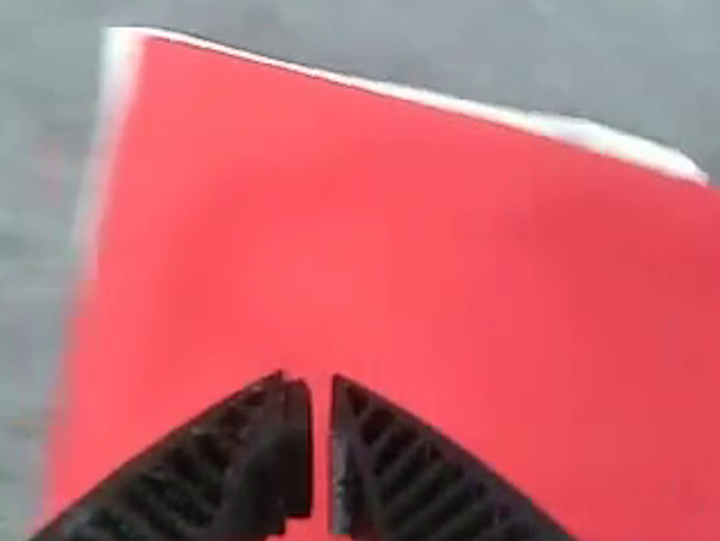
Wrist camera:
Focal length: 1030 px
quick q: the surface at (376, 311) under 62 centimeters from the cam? yep
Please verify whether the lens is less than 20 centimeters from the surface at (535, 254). nope
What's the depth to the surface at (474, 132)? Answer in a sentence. I'd say 26.4 centimeters.
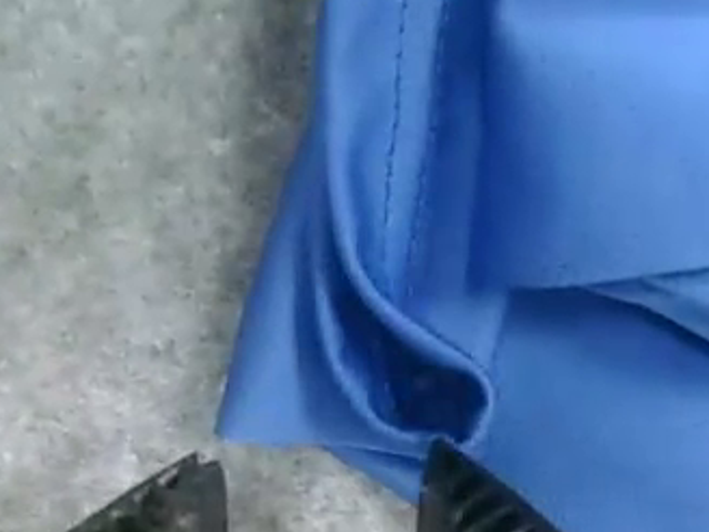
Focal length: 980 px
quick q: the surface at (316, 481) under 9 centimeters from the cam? nope
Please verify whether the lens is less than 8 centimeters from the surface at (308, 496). nope
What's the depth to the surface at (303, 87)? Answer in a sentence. I'd say 14.4 centimeters.
